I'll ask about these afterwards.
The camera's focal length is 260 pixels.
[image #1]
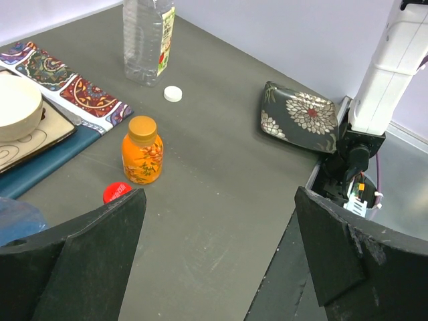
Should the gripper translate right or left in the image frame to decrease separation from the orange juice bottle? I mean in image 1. left
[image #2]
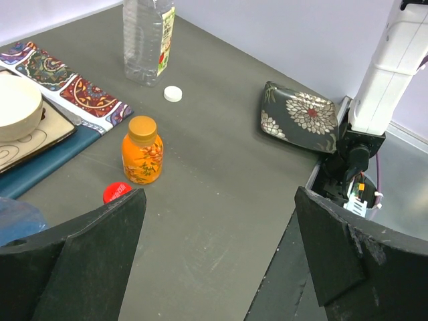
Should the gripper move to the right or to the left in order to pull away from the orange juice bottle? right
